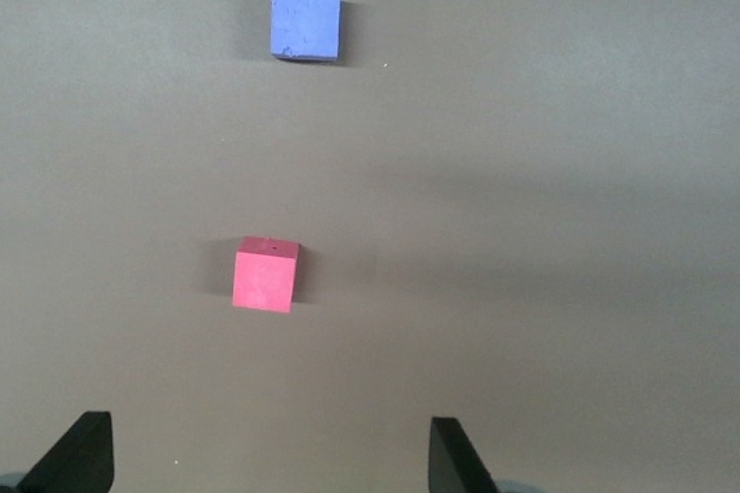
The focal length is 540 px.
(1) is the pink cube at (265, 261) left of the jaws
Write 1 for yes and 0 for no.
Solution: 1
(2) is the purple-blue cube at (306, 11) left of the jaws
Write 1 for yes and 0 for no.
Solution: 0
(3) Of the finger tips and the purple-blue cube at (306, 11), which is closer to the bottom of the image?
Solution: the finger tips
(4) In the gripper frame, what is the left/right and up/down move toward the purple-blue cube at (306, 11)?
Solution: right 1.0 centimeters / up 23.9 centimeters
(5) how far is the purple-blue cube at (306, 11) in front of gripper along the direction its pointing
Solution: 33.4 centimeters
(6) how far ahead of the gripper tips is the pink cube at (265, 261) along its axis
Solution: 37.8 centimeters
